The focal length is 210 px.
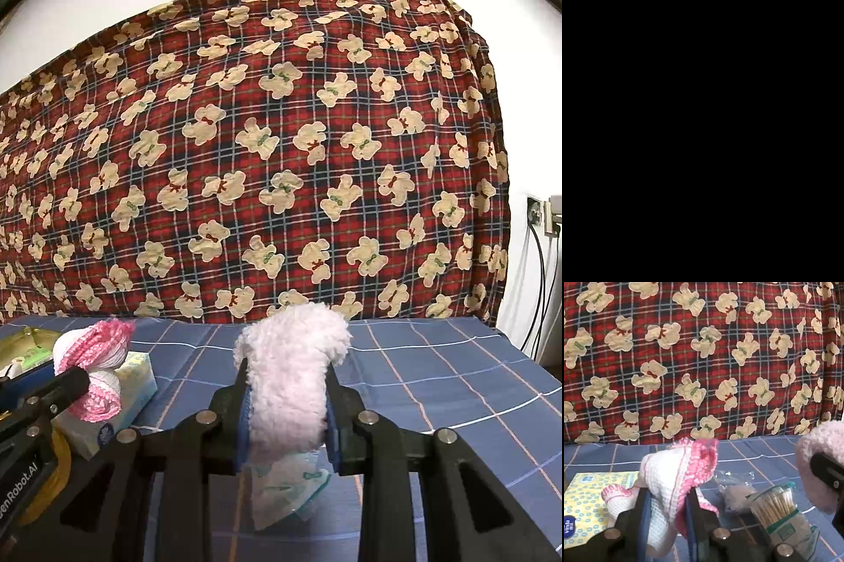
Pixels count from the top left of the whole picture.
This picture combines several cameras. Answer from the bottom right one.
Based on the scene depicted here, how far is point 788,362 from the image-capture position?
511 millimetres

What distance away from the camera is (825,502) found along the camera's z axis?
0.440ft

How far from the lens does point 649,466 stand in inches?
4.49

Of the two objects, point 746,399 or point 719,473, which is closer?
point 719,473

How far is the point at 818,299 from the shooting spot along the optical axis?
0.506 metres

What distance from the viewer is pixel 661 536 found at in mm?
103

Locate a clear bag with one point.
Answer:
[734,488]

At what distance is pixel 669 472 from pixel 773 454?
0.383 m

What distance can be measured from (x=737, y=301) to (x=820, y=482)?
0.438m

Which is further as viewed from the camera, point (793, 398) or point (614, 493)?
point (793, 398)

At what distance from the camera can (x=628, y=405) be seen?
42.4cm

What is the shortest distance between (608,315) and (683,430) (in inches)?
12.14

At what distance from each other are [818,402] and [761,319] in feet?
1.020

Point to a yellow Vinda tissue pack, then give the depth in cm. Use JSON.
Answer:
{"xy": [578, 512], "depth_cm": 15.1}

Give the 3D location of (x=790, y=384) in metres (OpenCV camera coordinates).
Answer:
(0.240, -0.105, 0.535)

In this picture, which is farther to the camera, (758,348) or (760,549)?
(758,348)

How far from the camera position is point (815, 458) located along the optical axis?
14.7 cm

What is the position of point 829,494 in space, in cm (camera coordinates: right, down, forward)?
(9.8, 5.1, 13.1)

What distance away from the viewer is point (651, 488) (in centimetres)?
10.9
